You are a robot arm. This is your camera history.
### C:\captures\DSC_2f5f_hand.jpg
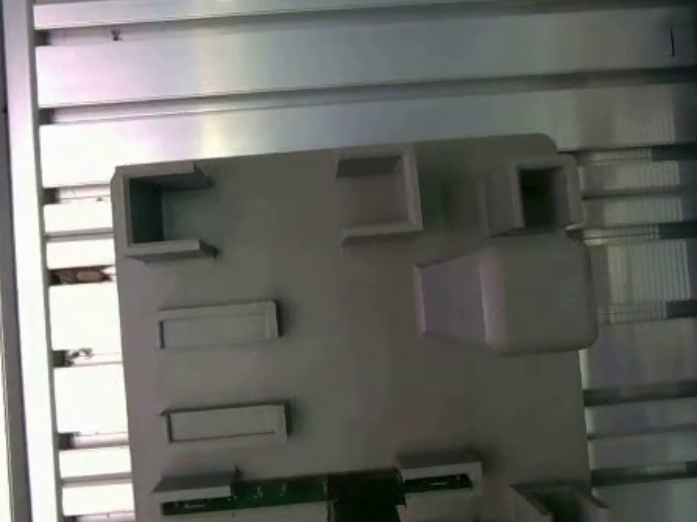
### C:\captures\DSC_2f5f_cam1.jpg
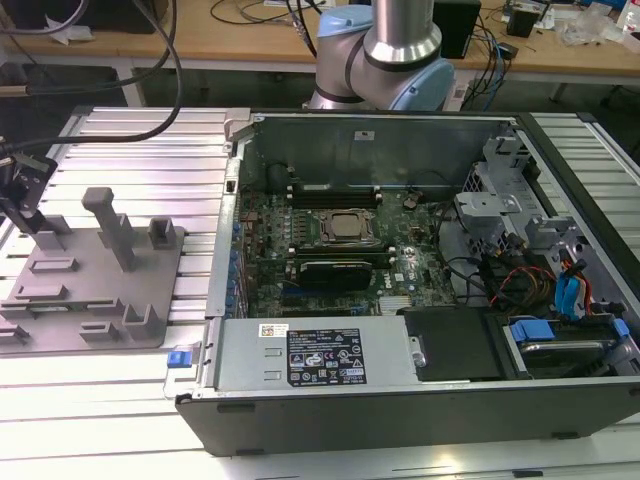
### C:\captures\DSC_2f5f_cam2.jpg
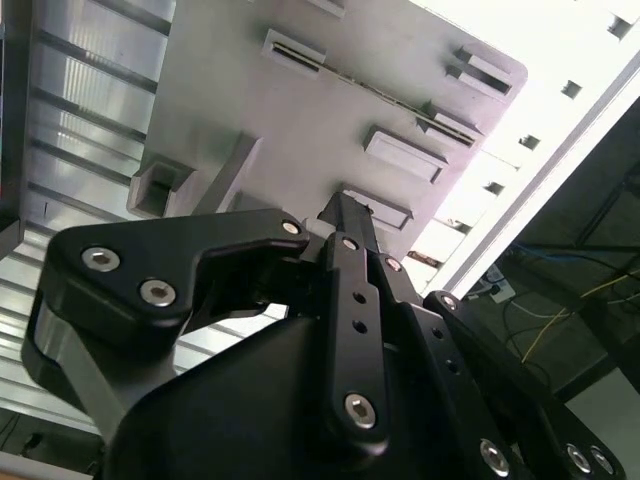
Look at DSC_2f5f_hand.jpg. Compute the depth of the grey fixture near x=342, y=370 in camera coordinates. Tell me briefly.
Close to 29.3 centimeters.
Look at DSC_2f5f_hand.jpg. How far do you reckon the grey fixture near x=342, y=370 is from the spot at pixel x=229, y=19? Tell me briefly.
approx 18.2 centimeters
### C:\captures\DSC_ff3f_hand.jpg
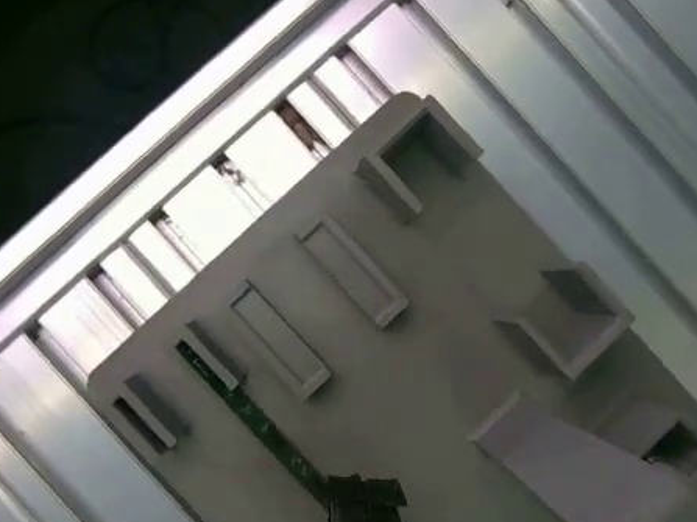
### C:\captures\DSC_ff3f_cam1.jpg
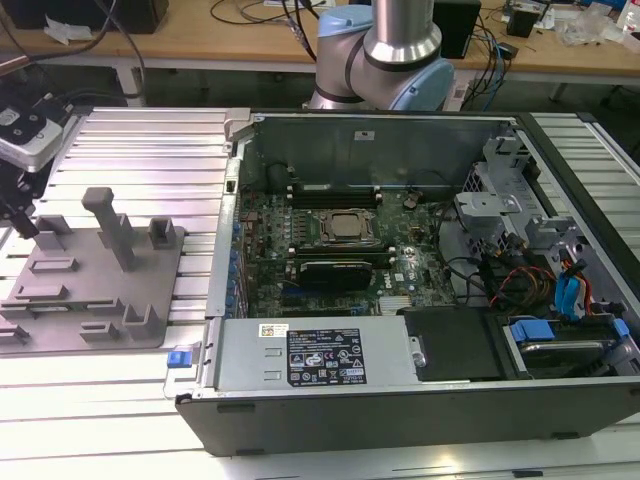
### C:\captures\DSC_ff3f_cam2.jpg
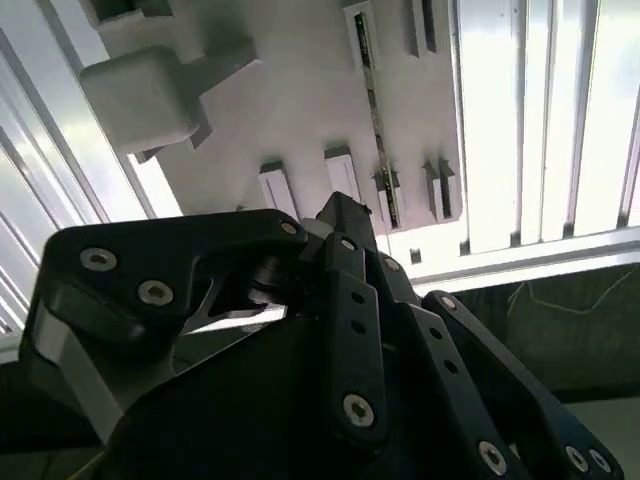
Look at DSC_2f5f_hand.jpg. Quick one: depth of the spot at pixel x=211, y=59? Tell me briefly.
Roughly 30.6 centimeters from the viewpoint.
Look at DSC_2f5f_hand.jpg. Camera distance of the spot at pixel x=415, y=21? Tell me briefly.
31.3 centimeters from the camera.
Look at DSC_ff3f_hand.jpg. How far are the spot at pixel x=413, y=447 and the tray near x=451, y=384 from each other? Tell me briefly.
Estimated: 3.4 centimeters.
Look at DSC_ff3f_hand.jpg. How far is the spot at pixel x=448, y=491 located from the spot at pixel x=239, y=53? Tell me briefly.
roughly 23.0 centimeters
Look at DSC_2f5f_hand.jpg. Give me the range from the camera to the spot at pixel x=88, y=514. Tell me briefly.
It's roughly 29.2 centimeters from the lens.
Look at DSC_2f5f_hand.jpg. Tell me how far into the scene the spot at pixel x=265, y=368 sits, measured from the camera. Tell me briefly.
29.1 centimeters, roughly.
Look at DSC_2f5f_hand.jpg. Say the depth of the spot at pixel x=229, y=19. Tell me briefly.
Roughly 30.8 centimeters from the viewpoint.
